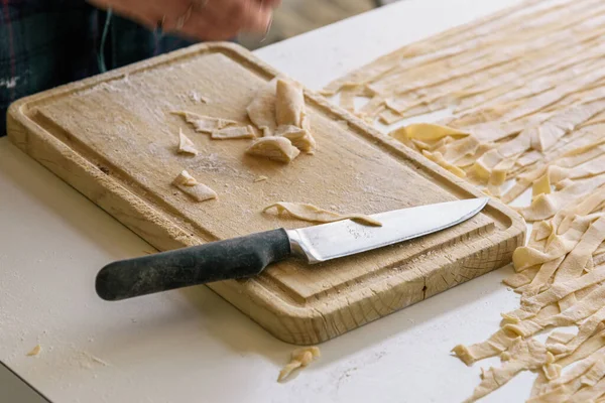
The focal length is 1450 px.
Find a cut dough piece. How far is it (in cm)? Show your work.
Location: (320, 214)
Edge pixels: (264, 208), (381, 224)
Apparent size = √((381 − 264)² + (224 − 208)²) = 118 px
True size ≈ 7.9 cm
Distance = focal length × true size / apparent size = 1450 × 7.9 / 118 = 97.1 cm
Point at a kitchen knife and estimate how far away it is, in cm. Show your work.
Location: (274, 249)
Edge pixels: (96, 285), (483, 207)
Apparent size = √((483 − 96)² + (285 − 207)²) = 395 px
True size ≈ 24.7 cm
Distance = focal length × true size / apparent size = 1450 × 24.7 / 395 = 90.7 cm
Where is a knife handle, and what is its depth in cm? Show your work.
Location: (192, 265)
Edge pixels: (95, 285), (288, 245)
Apparent size = √((288 − 95)² + (285 − 245)²) = 197 px
True size ≈ 12.1 cm
Distance = focal length × true size / apparent size = 1450 × 12.1 / 197 = 89.1 cm
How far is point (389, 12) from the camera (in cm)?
133.4
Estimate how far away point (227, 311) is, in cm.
92.2
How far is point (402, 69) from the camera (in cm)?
121.1
